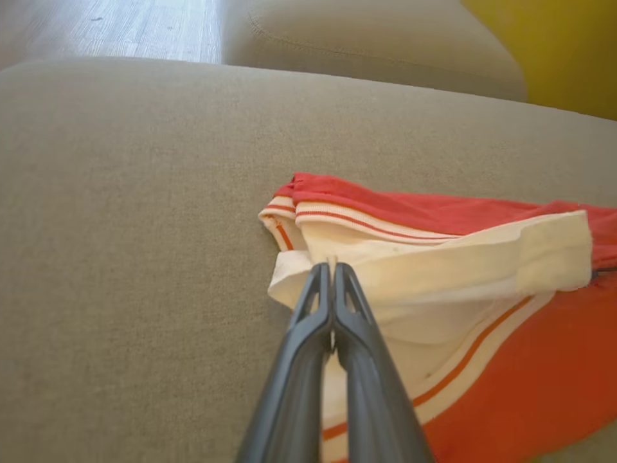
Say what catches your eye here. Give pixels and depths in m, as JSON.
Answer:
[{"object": "yellow cushion", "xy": [614, 44], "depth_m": 0.510}]

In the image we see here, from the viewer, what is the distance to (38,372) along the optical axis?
5.21 inches

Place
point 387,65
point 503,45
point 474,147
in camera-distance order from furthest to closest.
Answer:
point 503,45 → point 387,65 → point 474,147

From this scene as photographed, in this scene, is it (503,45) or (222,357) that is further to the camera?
(503,45)

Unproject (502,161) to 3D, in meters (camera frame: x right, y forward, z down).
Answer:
(0.180, 0.279, -0.066)

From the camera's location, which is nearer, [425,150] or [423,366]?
[423,366]

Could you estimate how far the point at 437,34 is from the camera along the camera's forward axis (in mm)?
552

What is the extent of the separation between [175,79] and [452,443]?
0.33 m

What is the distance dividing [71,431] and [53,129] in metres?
0.20

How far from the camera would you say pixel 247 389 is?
0.455 ft

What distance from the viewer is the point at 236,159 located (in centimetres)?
22.4

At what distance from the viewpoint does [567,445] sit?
14.4 cm

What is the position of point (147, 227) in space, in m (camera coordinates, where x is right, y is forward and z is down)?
(-0.089, 0.180, -0.002)

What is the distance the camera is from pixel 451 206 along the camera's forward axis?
8.11 inches

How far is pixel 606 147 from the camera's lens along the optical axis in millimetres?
354

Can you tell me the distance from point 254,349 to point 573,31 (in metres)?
0.79

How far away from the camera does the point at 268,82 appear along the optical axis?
0.30 meters

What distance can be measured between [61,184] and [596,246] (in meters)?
0.35
